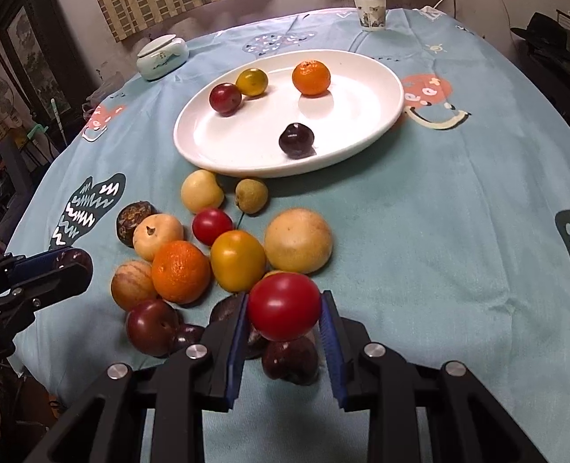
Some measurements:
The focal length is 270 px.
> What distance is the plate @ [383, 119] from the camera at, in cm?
Looks like 22 centimetres.
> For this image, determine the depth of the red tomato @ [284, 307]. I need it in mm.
That's 104 millimetres.
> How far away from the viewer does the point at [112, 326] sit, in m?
Roughly 0.19 metres from the viewpoint.
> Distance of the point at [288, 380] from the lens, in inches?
Approximately 5 inches.
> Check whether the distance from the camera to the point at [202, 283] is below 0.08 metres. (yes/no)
No
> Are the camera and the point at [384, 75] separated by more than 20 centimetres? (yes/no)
Yes
